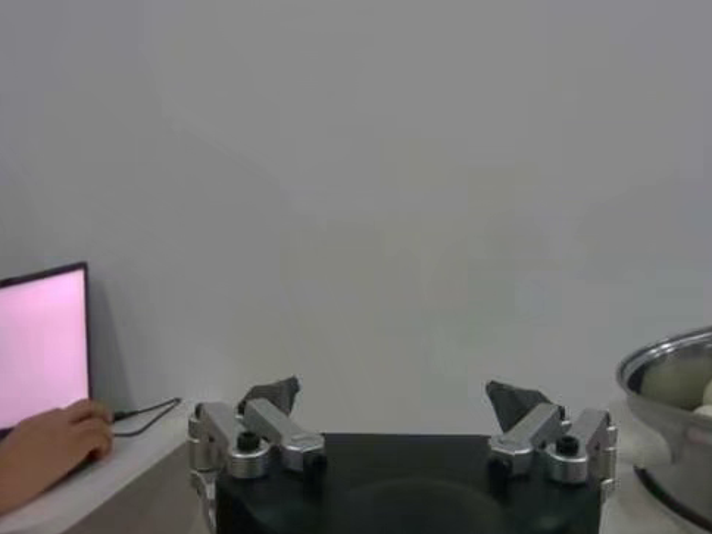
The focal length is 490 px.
The spot at pixel x=636, y=267 is at a depth of 0.61m.
Measured from the camera, the spot at pixel x=621, y=143 is 0.60m away.
The spot at pixel x=187, y=231 and the spot at pixel x=574, y=149 sit about 0.55m from each other.
The range from the camera to the spot at pixel x=456, y=362 is 0.66m.
A string stretched from the spot at pixel x=130, y=199 to the spot at pixel x=490, y=311 would measure 0.56m.
Relative to the camera, the spot at pixel x=574, y=149 sits at a depth of 0.61m.
The distance of the spot at pixel x=456, y=362 from the spot at pixel x=636, y=267 is about 0.26m.
